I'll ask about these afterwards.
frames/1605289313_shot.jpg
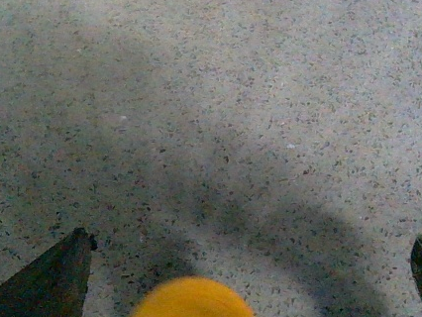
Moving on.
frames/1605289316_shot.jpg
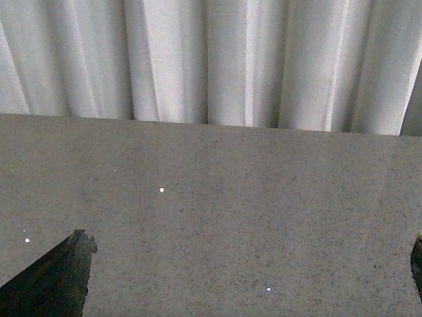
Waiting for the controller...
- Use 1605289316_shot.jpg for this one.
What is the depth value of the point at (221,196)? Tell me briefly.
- About 51.9cm from the camera.
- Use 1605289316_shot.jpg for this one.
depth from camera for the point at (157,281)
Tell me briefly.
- Around 39.5cm.
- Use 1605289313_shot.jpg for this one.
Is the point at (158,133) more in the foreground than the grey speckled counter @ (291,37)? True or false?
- true
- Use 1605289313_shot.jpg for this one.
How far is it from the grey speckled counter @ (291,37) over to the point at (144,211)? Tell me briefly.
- Roughly 15.3cm in a straight line.
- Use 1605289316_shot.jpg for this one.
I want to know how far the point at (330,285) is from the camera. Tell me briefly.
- Approximately 38.9cm.
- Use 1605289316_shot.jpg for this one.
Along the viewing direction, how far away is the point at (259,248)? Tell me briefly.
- Close to 43.5cm.
